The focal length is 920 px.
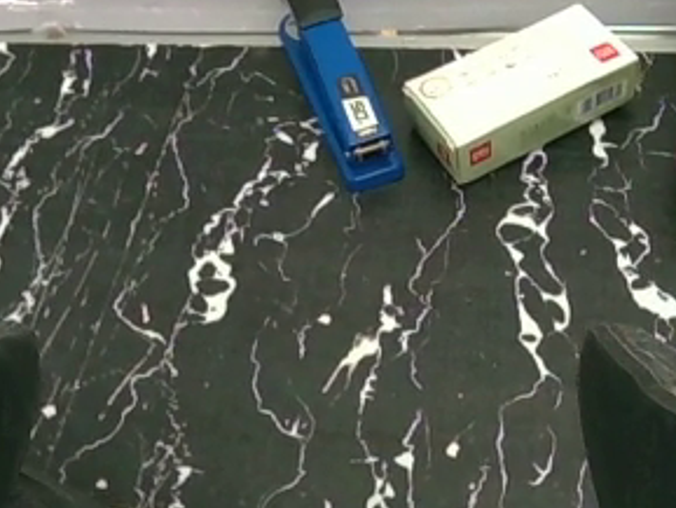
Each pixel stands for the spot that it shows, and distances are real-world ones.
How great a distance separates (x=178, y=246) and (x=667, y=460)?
1.299ft

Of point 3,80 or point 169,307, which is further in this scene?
point 3,80

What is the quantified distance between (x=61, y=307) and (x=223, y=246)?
0.285 feet

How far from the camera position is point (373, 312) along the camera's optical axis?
44.6cm

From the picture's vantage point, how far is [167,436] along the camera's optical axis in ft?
1.38

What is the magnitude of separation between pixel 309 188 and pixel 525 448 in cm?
18.4

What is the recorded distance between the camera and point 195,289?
0.47 m

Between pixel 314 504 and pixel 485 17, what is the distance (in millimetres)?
329

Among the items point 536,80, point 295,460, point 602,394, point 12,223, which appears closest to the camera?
point 602,394

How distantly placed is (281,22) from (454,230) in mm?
192

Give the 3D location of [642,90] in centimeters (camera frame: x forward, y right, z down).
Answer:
(51.2, 17.1, -9.2)

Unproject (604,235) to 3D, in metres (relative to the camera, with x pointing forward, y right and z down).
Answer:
(0.457, 0.133, -0.009)

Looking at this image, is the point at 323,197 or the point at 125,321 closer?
the point at 125,321

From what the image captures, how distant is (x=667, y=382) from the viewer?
113 millimetres

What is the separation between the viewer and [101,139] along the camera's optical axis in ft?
1.77

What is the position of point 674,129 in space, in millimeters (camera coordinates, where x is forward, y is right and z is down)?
(493, 183, -67)

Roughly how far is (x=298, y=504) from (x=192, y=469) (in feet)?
0.17

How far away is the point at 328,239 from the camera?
0.48m

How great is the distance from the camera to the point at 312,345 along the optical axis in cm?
44.0

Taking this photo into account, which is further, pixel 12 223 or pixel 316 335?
pixel 12 223

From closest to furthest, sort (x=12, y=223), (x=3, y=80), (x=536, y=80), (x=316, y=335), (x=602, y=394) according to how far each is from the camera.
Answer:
(x=602, y=394) → (x=316, y=335) → (x=536, y=80) → (x=12, y=223) → (x=3, y=80)

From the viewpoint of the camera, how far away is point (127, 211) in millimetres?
504

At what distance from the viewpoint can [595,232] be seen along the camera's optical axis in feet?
1.51
